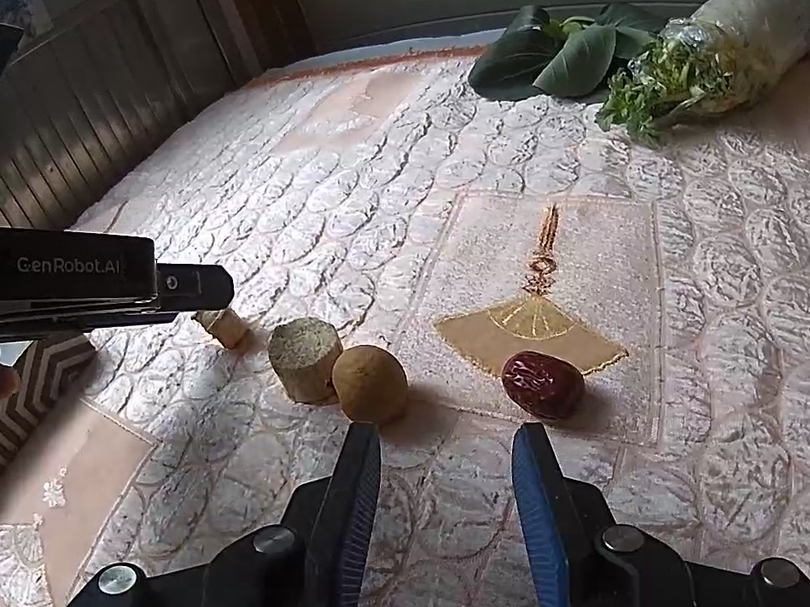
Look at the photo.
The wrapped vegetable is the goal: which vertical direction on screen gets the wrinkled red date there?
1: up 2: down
1
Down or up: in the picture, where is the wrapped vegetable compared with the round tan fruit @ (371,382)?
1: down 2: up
2
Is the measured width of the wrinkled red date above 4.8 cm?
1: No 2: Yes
1
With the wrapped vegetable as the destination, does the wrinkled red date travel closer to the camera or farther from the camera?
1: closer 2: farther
2
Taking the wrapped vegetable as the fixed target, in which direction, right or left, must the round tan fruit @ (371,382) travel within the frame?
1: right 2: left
1
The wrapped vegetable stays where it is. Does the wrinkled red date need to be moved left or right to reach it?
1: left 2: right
2
